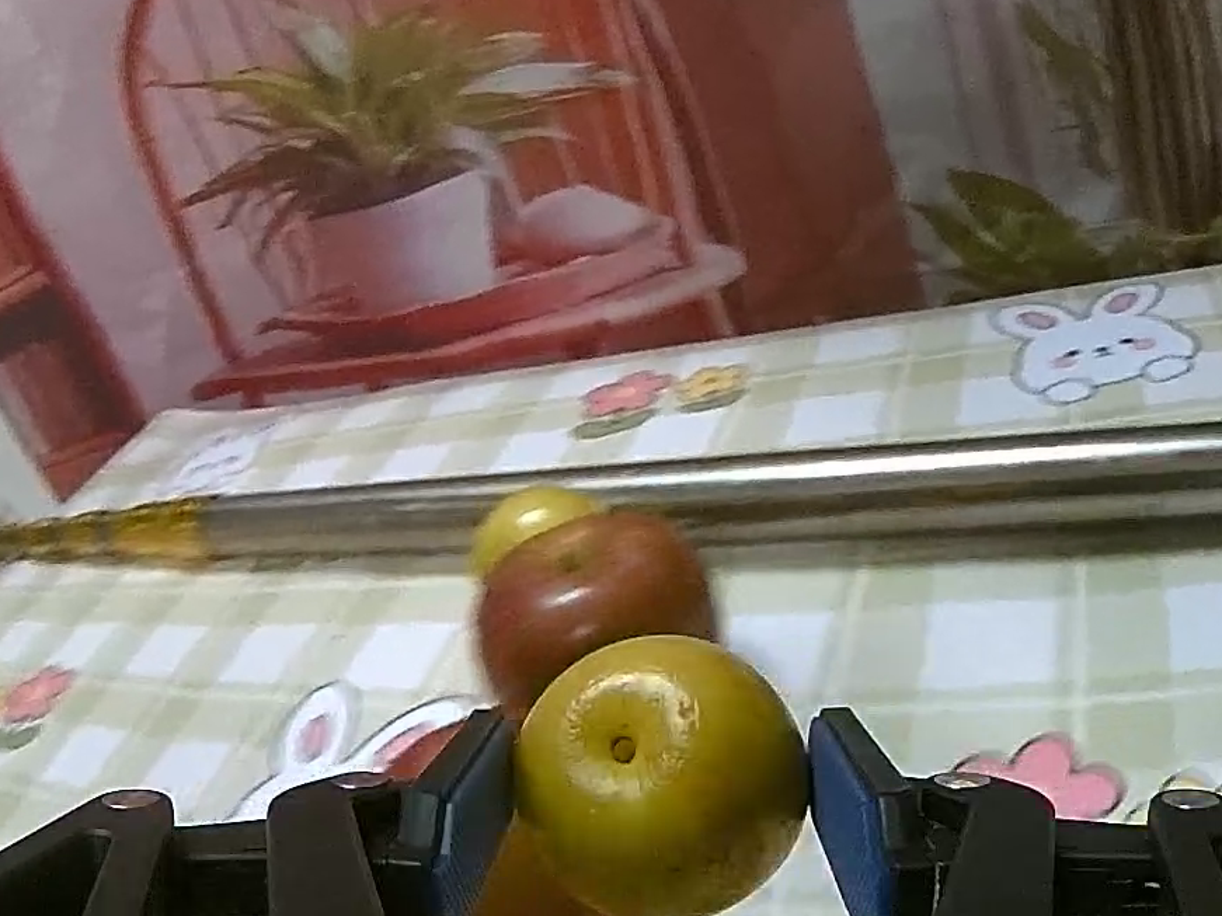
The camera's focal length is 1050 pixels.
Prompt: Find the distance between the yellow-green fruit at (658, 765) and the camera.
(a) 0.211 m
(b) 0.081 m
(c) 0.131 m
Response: (c)

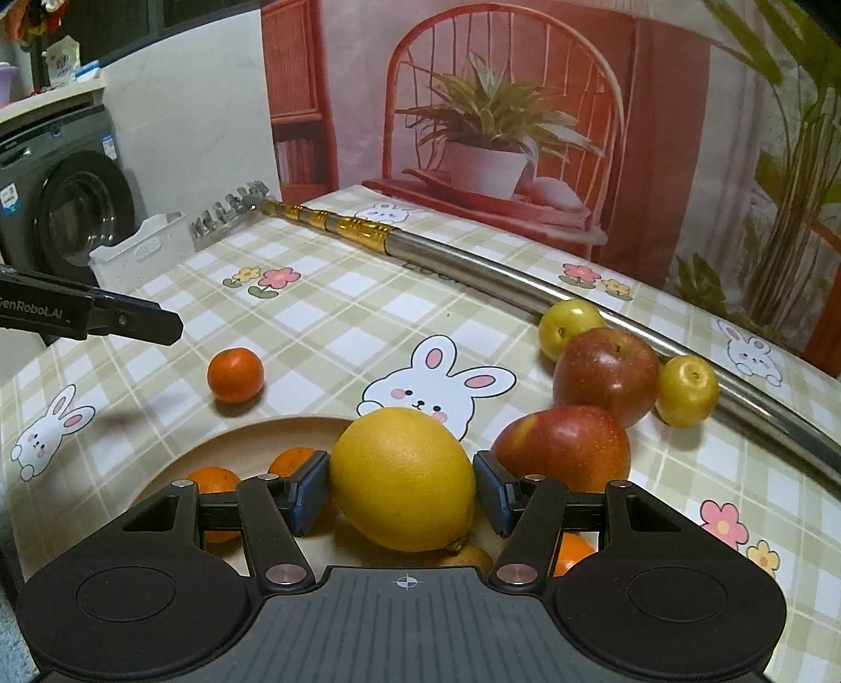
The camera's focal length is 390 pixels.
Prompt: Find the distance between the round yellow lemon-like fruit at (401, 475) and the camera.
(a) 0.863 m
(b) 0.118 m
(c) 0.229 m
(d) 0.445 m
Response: (b)

